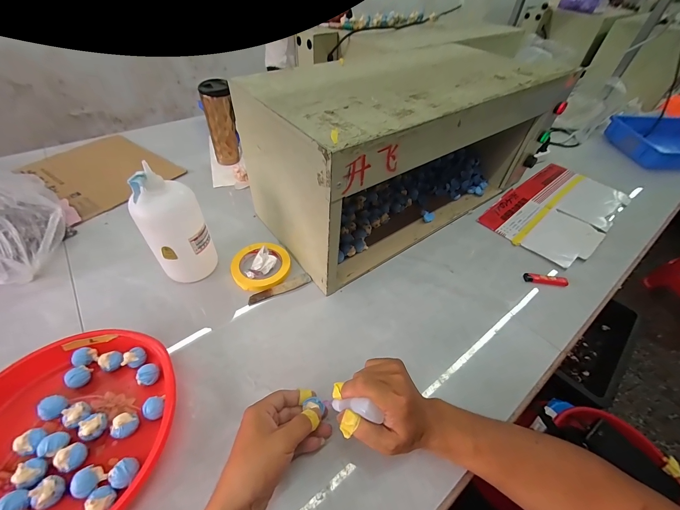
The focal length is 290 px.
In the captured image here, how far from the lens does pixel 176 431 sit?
373 millimetres

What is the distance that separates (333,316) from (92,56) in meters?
1.991

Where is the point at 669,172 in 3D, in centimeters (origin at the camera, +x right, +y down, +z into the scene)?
(93.3, -23.4, 82.3)

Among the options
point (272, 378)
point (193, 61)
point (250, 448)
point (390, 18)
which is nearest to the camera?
point (250, 448)

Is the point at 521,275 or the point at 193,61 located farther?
the point at 193,61

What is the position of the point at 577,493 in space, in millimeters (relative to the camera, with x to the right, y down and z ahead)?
(254, 255, 310)

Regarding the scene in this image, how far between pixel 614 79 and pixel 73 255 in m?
1.531

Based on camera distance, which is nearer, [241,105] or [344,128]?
[344,128]

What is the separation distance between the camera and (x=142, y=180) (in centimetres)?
41.0

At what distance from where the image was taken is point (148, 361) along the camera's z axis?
420 millimetres

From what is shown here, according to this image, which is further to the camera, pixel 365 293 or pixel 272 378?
pixel 365 293

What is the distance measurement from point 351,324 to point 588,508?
1.112 ft

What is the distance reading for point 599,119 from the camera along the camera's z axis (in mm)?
948

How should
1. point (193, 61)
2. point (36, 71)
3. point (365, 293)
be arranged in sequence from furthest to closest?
point (193, 61) > point (36, 71) > point (365, 293)

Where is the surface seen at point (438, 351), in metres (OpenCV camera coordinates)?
(0.159, 0.156, 0.470)

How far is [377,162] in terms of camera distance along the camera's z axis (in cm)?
38.6

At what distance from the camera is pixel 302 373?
43.6 cm

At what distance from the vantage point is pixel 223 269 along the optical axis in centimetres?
56.1

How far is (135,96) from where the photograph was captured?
171.4 centimetres

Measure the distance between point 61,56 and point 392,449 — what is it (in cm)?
217.1

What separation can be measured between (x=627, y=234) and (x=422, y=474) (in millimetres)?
728

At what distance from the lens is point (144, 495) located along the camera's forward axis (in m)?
0.331

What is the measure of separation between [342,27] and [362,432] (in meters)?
0.885
